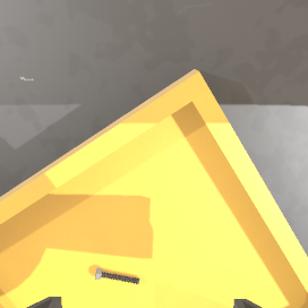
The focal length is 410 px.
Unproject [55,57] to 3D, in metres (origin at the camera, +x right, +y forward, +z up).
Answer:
(-0.035, 0.150, 0.033)

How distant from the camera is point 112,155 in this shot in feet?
0.51

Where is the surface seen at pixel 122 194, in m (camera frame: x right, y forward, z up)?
(-0.012, 0.158, -0.016)

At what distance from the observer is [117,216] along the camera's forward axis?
160 mm

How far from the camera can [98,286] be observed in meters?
0.17

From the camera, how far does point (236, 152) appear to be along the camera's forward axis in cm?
13.6

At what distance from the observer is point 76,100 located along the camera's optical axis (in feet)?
0.50

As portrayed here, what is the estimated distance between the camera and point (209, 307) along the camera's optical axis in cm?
16.9

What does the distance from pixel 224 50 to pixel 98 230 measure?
0.269ft

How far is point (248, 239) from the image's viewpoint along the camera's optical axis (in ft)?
0.53

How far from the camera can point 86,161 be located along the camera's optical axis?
138mm

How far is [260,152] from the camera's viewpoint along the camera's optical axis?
157 millimetres

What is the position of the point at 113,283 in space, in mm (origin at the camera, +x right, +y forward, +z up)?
(-17, 167, -54)
